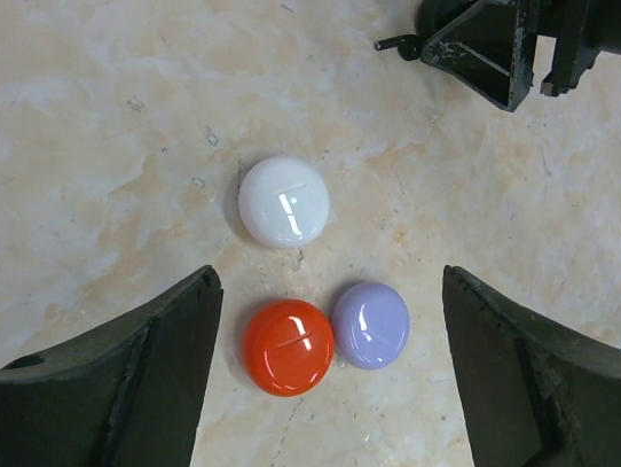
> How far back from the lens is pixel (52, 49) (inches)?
About 8.0 in.
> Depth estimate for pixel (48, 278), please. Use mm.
About 199 mm.
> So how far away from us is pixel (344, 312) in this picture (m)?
About 0.247 m.
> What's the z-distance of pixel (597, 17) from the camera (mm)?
About 203 mm.
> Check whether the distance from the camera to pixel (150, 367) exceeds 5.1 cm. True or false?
True.
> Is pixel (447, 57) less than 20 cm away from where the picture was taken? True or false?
False.
